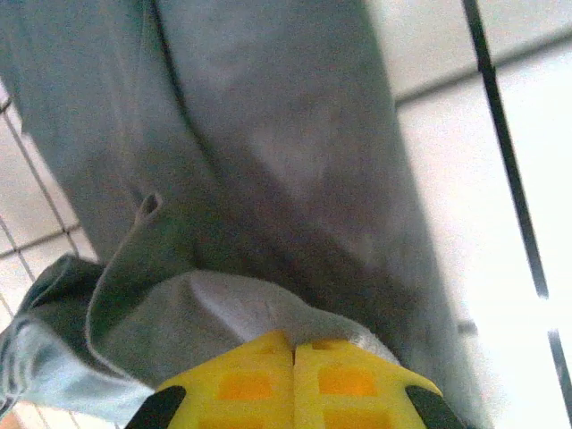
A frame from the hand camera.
From where the picture was taken, the t-shirt near (268,134) is about 15.4 cm away.
The distance from the camera to the surface at (462,262) is 14.3 cm.
The distance between the camera and the surface at (235,66) comes out to 15.0 cm.
Out of the surface at (273,105) and the surface at (155,108), closest to the camera is the surface at (273,105).
The estimated depth of the surface at (400,52) from the camera is 12.7 cm.
The surface at (220,388) is at a depth of 6.6 cm.
The picture puts the surface at (349,185) at a depth of 14.5 cm.
